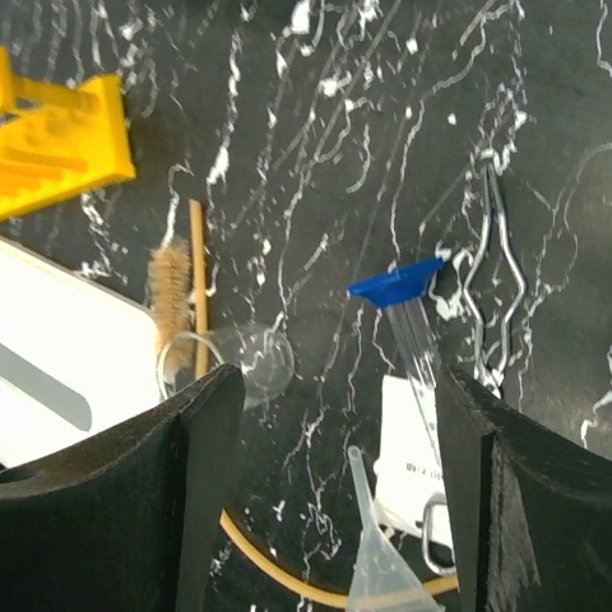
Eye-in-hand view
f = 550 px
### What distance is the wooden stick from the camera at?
around 39.4 centimeters

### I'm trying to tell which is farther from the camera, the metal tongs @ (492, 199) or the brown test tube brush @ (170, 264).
the brown test tube brush

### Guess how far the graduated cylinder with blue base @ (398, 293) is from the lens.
around 28.4 centimeters

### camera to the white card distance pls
around 33.5 centimeters

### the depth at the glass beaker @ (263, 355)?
around 35.9 centimeters

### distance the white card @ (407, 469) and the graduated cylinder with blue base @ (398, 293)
around 11.7 centimeters

